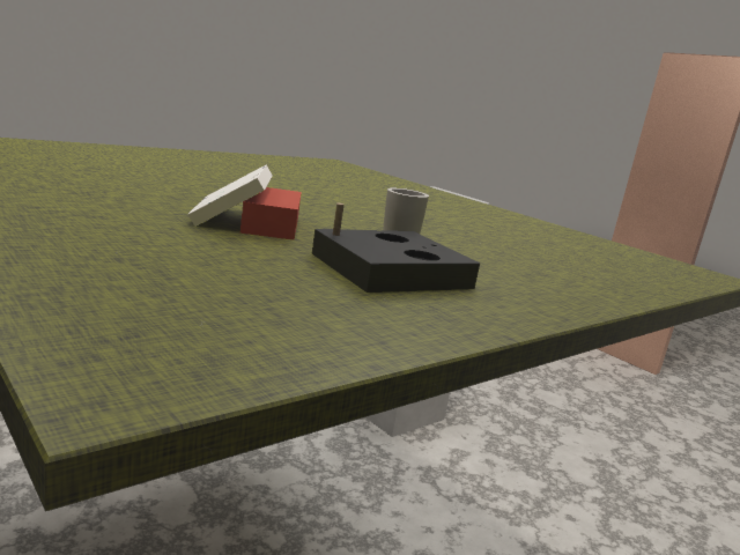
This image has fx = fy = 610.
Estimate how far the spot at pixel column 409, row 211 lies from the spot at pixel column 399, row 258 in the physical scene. 15 cm
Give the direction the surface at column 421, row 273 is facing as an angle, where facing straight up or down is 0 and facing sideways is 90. 90°
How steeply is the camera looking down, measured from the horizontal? 17°
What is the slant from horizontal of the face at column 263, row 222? 90°
